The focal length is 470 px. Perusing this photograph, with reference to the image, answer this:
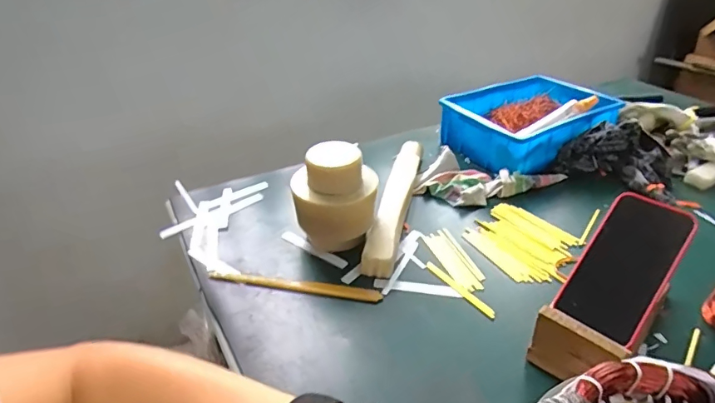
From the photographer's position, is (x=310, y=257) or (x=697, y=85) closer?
(x=310, y=257)

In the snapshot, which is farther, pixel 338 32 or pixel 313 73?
pixel 313 73

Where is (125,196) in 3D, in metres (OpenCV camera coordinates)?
(-0.657, -0.015, 1.341)

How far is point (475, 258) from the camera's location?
62.9 cm

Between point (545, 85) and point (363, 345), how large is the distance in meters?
0.74

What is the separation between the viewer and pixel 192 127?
1244mm

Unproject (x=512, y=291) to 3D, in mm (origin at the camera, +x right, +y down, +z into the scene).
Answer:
(187, 109, 571)

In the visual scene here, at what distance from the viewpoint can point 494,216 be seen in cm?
70.3

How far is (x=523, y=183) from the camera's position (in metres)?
0.75

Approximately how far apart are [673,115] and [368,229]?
663 mm

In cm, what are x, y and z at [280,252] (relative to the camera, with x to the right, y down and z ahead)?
(-10.1, 6.7, 62.4)

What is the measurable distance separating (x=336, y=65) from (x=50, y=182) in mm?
929

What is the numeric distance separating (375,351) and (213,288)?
213 mm

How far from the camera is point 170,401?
10.82 inches

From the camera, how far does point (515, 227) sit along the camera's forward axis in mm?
675

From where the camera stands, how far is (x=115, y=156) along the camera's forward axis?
124.1 cm

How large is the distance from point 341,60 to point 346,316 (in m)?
1.19

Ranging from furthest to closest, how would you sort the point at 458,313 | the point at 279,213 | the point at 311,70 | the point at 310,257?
1. the point at 311,70
2. the point at 279,213
3. the point at 310,257
4. the point at 458,313

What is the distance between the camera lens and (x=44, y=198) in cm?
135.8

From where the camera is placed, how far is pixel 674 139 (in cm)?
82.0

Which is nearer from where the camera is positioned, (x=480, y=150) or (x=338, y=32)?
(x=480, y=150)

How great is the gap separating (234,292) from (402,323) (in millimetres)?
203

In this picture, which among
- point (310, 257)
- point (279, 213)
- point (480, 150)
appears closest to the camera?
point (310, 257)
